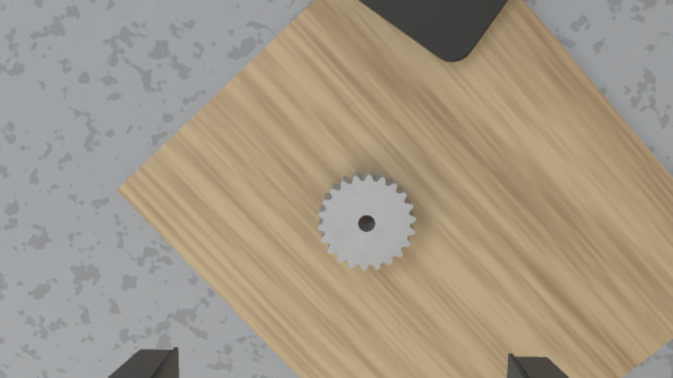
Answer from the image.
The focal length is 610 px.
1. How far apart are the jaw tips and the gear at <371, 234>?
~7.1 inches
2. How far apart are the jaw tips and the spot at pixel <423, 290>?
~8.3 inches
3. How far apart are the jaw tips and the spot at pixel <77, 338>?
~10.5 inches
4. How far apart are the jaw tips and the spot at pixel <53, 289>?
~10.4 inches
